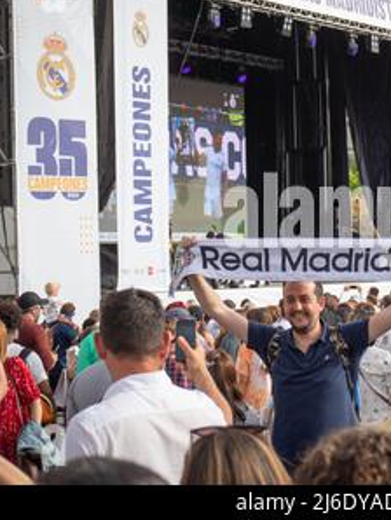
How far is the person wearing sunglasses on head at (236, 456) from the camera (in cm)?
281.2
